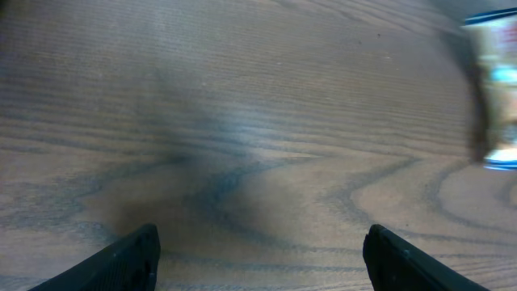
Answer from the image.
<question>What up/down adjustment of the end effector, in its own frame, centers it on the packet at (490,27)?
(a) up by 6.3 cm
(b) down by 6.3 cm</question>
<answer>(a)</answer>
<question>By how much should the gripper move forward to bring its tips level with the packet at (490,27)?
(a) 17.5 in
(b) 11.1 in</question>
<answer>(b)</answer>
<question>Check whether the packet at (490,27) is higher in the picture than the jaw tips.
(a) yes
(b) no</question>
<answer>(a)</answer>
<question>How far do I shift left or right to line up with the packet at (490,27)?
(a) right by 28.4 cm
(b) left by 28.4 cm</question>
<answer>(a)</answer>
